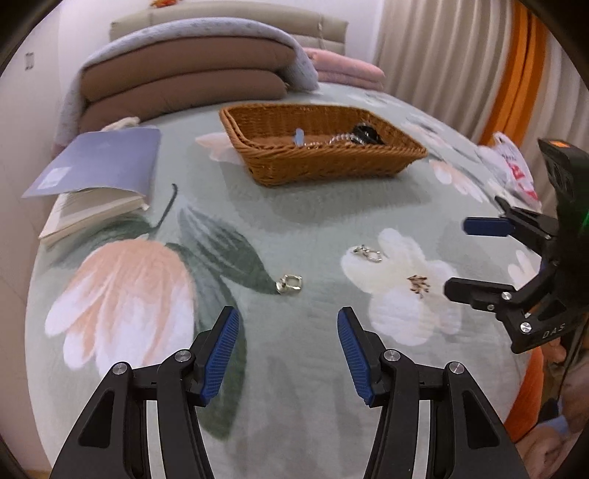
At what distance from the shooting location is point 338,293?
18.0cm

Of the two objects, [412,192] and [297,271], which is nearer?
[297,271]

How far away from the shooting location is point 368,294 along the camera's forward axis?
0.597 ft

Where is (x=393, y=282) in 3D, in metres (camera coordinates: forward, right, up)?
(0.193, 0.095, -0.028)

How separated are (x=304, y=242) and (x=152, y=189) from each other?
0.670 feet

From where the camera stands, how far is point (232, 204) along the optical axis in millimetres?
237

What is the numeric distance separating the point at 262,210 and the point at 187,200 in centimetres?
8.8

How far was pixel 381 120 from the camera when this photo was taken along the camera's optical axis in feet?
1.125

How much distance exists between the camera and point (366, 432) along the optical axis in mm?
111

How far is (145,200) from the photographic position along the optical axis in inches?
8.70

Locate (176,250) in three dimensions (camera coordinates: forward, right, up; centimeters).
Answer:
(18.8, -10.3, 0.1)

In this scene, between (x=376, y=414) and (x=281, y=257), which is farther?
(x=281, y=257)

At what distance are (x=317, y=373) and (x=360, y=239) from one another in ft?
0.453

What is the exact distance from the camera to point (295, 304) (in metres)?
0.171

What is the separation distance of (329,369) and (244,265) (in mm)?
107

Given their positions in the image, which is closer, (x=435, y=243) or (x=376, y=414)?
(x=376, y=414)

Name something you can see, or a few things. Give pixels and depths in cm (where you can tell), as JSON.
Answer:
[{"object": "brown wicker basket", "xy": [265, 147], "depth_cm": 19.9}, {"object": "clear bracelet", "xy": [340, 139]}, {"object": "blue-covered book", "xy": [99, 165]}, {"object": "black hair clip", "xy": [366, 133], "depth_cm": 30.2}, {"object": "grey blanket", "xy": [183, 74], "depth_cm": 41.1}]

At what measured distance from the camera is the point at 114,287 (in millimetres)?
156
